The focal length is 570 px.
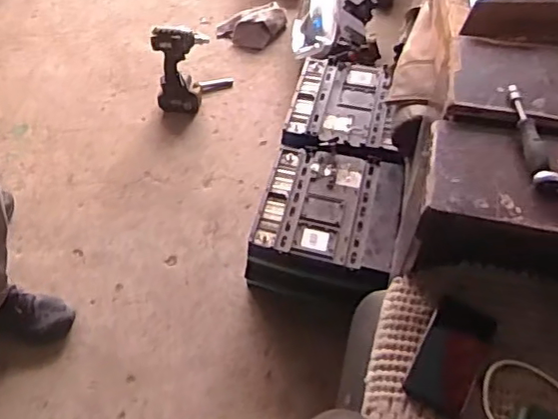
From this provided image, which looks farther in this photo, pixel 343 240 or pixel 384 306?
pixel 343 240

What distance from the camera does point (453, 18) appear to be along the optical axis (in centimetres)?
122.7

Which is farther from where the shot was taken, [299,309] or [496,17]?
[299,309]

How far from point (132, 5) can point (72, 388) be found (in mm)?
1496

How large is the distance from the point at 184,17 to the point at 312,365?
1.37 m

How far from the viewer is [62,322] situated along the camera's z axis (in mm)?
1236

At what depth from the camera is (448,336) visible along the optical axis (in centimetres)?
89.4

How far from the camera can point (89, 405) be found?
114.8 centimetres

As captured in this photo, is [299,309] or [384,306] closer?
[384,306]

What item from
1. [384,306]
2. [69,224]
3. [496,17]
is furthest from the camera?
[69,224]

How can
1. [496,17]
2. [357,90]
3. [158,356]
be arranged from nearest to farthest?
[496,17] → [158,356] → [357,90]

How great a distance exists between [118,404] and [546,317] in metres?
0.79

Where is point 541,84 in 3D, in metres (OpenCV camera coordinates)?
(0.406, -0.200, 0.996)

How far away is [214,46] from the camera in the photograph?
188.3 centimetres

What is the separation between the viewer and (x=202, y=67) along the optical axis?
6.031ft

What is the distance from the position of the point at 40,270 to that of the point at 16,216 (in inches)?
7.78

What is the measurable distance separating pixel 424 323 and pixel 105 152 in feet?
3.46

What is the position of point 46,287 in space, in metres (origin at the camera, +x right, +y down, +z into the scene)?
(-0.564, 0.190, 1.317)

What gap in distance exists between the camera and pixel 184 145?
164.6 centimetres

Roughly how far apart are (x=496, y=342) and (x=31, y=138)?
1334 millimetres

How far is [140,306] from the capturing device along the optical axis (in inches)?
50.71

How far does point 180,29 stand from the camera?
152.5cm

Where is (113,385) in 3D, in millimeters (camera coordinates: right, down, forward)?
(-351, 370, 1175)
